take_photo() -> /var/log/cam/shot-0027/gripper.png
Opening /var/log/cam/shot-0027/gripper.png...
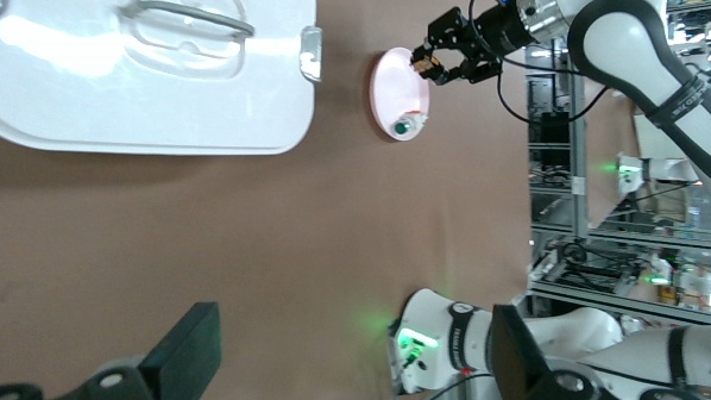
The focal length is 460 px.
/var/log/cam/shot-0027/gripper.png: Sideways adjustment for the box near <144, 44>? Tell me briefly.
0.20 m left.
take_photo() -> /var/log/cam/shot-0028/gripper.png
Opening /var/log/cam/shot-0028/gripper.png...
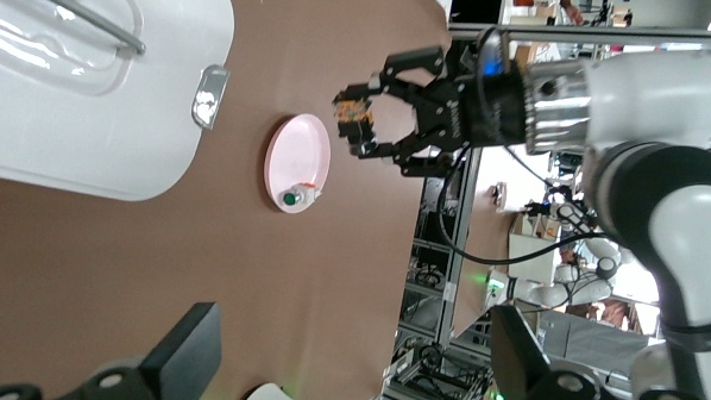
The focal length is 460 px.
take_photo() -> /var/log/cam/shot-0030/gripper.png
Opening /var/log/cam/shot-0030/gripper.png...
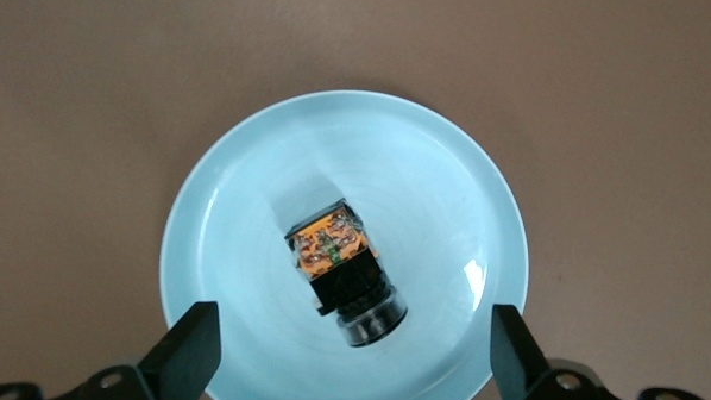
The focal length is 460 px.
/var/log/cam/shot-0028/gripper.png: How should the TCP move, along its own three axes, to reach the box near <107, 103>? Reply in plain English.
0.22 m left, 0.09 m up and 0.22 m forward in the gripper frame.
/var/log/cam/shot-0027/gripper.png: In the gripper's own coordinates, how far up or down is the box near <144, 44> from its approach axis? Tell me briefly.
About 0.14 m up.
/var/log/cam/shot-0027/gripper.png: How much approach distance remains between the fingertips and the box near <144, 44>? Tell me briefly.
Estimated 0.24 m.
